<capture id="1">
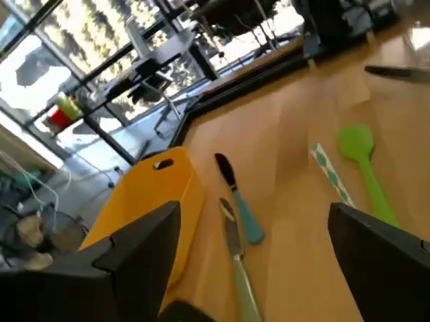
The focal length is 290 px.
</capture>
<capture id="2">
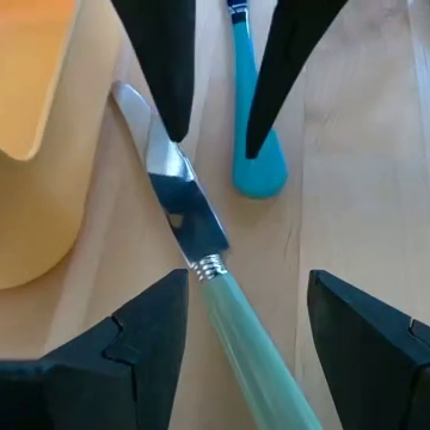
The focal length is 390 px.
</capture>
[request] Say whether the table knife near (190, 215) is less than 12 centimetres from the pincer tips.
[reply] yes
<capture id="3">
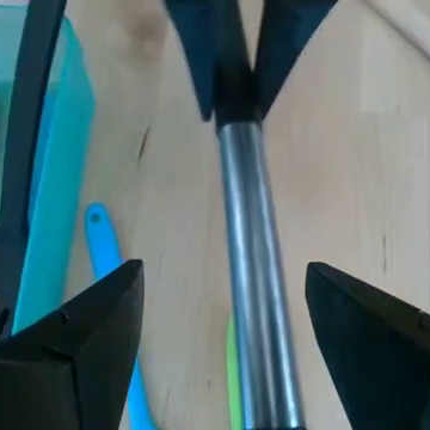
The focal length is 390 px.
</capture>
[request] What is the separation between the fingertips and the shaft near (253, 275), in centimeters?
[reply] 2.0 centimetres
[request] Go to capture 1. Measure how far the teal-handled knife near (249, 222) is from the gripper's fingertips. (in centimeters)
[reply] 26.2 centimetres
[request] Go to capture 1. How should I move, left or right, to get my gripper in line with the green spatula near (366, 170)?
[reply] right
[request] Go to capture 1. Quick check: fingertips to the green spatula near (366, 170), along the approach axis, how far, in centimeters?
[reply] 20.1 centimetres
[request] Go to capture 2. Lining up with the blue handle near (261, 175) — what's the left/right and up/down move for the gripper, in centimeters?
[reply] right by 1.0 centimetres, up by 1.8 centimetres
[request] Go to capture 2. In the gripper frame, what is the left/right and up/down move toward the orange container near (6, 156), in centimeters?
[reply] left by 6.6 centimetres, up by 3.5 centimetres
